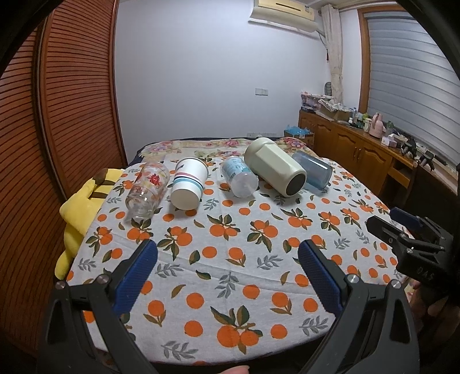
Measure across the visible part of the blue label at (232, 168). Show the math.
Actual size ≈ 4.8 cm
Edges: (223, 174), (244, 163)
Size in pixels = √((244 − 223)² + (174 − 163)²) = 24 px
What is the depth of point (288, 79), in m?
1.904
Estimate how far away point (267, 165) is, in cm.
35.3
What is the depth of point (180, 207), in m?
0.304
